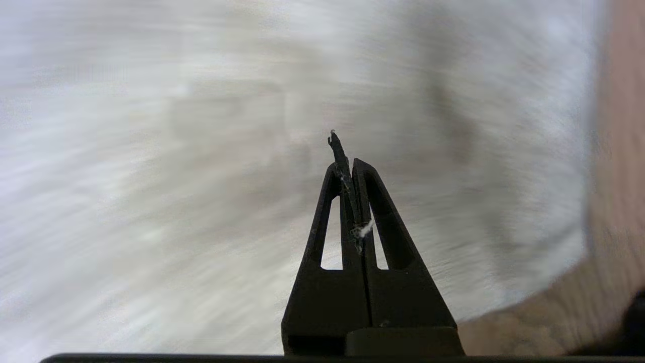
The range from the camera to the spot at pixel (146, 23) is 181 mm.
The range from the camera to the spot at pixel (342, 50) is 200 mm.
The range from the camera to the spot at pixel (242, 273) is 292 mm.
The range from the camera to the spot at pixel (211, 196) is 246 mm.
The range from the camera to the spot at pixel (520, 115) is 234 mm.
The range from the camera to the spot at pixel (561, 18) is 203 mm.
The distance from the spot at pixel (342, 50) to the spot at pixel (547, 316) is 423 mm.
